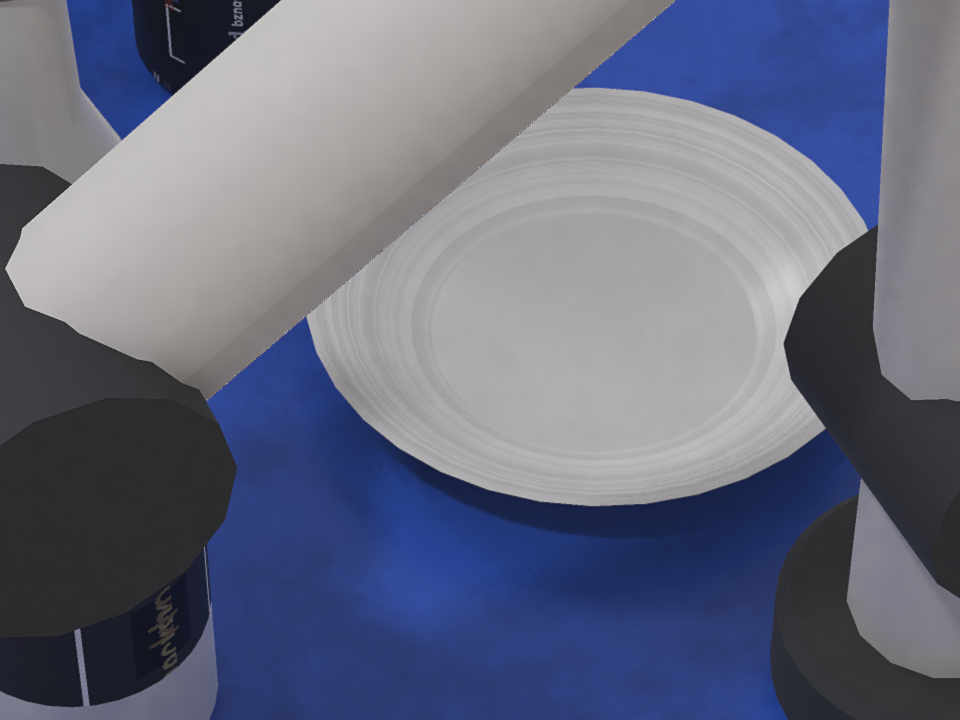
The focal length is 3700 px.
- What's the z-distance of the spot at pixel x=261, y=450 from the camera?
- 45.9 in
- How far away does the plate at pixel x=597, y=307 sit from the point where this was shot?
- 47.3 in
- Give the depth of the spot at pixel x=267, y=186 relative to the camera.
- 32.2 in
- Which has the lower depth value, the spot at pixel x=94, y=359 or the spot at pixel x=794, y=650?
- The spot at pixel x=94, y=359
